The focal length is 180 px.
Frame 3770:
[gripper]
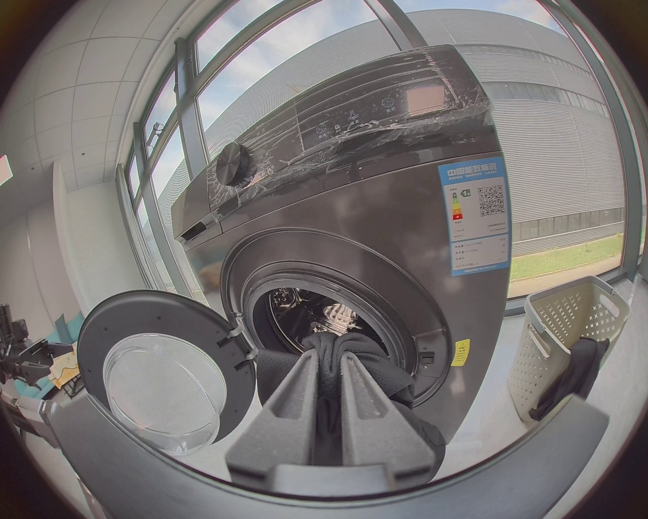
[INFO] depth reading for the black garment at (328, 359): 8.0 centimetres
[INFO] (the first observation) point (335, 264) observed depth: 21.9 centimetres
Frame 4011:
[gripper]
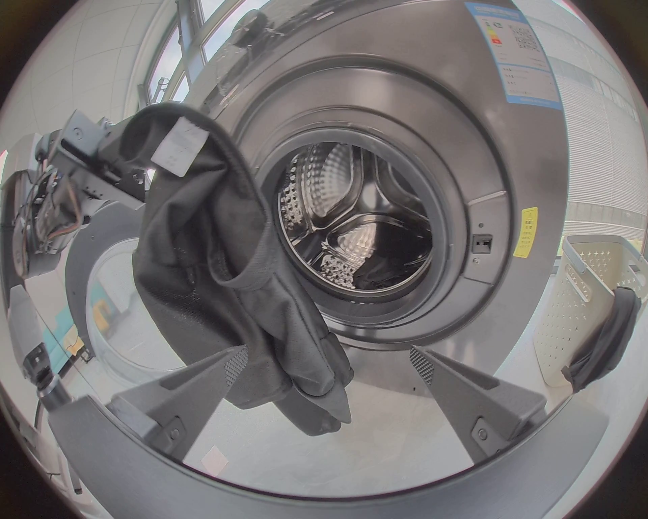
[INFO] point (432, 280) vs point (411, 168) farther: Point (432, 280)
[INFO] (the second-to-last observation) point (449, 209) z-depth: 13.6 centimetres
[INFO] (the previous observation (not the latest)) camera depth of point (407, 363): 22.9 centimetres
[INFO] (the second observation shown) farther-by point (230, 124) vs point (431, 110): 9.1 centimetres
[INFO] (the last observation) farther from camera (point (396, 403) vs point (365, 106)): Point (396, 403)
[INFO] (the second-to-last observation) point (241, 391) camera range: 35.2 centimetres
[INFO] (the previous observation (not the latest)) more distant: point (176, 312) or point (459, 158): Point (176, 312)
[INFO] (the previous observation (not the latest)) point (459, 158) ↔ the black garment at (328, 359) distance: 18.3 centimetres
